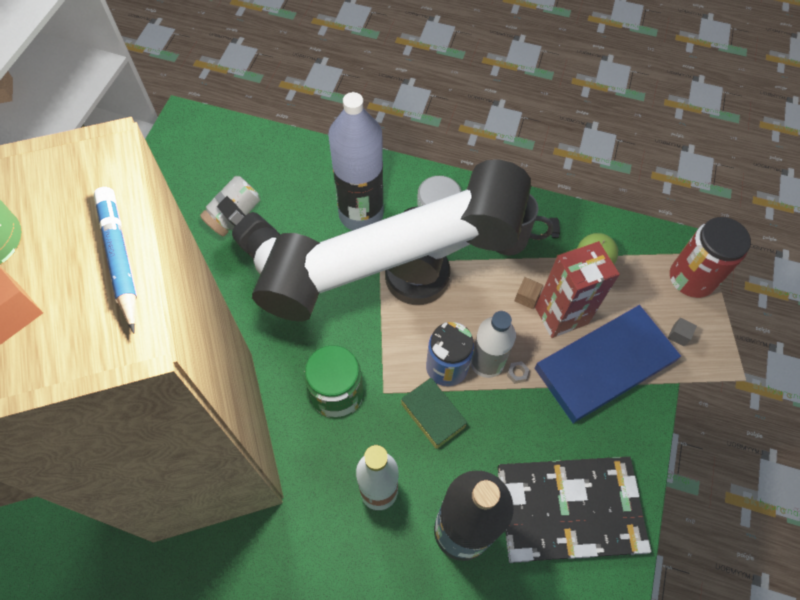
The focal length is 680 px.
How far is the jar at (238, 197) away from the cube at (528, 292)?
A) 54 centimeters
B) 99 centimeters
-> A
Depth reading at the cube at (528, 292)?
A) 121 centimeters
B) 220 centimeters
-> A
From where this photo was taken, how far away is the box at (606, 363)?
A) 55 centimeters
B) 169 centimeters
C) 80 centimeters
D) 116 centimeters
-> D
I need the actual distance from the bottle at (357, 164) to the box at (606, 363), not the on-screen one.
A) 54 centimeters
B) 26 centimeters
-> A
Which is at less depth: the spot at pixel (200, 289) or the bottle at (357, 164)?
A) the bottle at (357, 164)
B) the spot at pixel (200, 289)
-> B
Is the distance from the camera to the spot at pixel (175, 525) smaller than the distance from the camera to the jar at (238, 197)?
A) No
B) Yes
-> B
